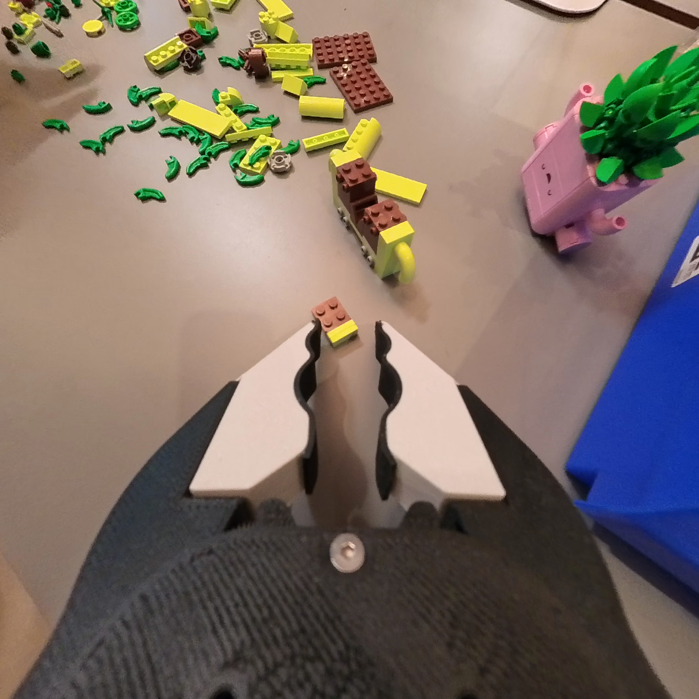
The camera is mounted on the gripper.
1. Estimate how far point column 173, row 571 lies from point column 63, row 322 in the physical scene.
The straight-line distance between point column 63, row 322 and point column 173, row 571 is 185 mm.
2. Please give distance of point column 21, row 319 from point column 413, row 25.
The distance from point column 21, row 319 to point column 413, row 25 is 365 mm.
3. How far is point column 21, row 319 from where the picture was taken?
The distance between the lens and point column 21, row 319 is 166 mm.
